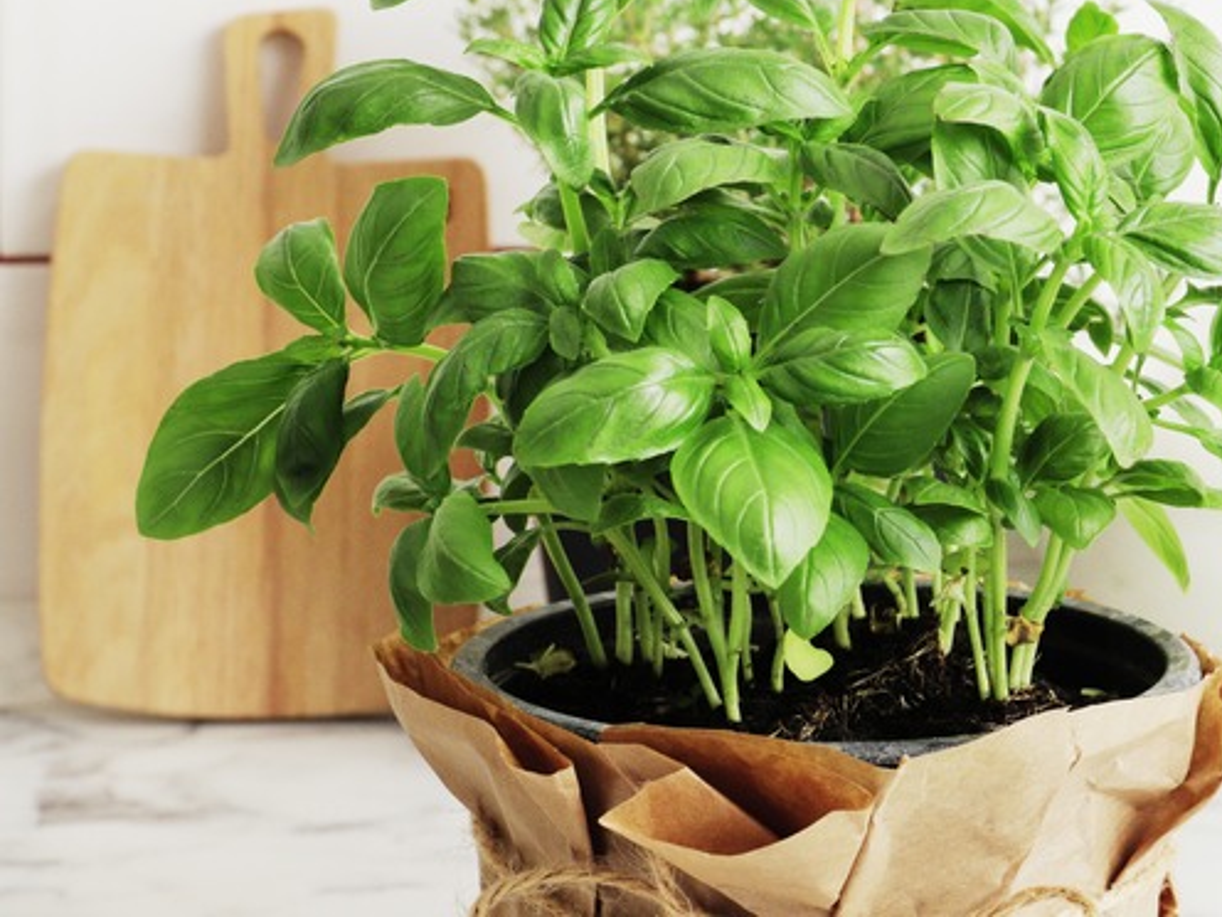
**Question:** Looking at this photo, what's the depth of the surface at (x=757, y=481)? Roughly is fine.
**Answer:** 53 centimetres.

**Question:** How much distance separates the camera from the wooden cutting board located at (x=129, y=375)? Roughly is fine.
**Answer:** 86 centimetres.

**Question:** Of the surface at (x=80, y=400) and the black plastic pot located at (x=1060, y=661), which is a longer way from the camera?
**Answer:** The surface at (x=80, y=400).

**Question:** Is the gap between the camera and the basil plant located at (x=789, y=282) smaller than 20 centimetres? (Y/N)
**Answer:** N.

